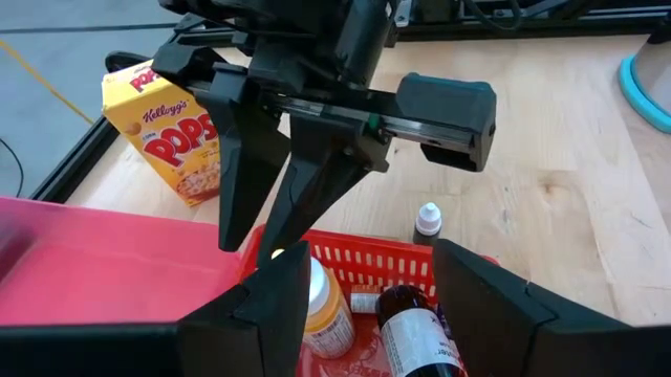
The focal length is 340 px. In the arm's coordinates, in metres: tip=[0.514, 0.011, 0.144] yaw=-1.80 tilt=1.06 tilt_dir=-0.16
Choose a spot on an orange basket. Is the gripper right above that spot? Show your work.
Orange basket: pixel (367, 261)
Spot straight below the gripper: (381, 343)
Gap right in the picture ≈ -0.004 m
Gap up in the picture ≈ 0.049 m
Picture right, in the arm's axes = (cos(yaw), sin(yaw)) = (cos(-1.80), sin(-1.80)) = (-0.227, -0.974)
Picture up, in the arm's axes = (-sin(yaw), cos(yaw)) = (0.974, -0.227)
Move = gap right · picture right + gap up · picture up = -0.004 · (-0.227, -0.974) + 0.049 · (0.974, -0.227) = (0.049, -0.007) m
New position = tip + move = (0.514, 0.011) + (0.049, -0.007) = (0.563, 0.004) m
Length of the move = √(0.049² + (-0.007)²) = 0.049 m
Lined up (within 0.02 m)? 0.049 ≥ 0.02, so no
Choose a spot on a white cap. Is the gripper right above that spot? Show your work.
White cap: pixel (430, 221)
Spot straight below the gripper: (381, 343)
Gap right in the picture ≈ 0.039 m
Gap up in the picture ≈ 0.075 m
Picture right, in the arm's axes = (cos(yaw), sin(yaw)) = (cos(-1.80), sin(-1.80)) = (-0.227, -0.974)
Picture up, in the arm's axes = (-sin(yaw), cos(yaw)) = (0.974, -0.227)
Move = gap right · picture right + gap up · picture up = 0.039 · (-0.227, -0.974) + 0.075 · (0.974, -0.227) = (0.064, -0.055) m
New position = tip + move = (0.514, 0.011) + (0.064, -0.055) = (0.578, -0.044) m
Length of the move = √(0.064² + (-0.055)²) = 0.084 m
Lined up (within 0.02 m)? 0.084 ≥ 0.02, so no
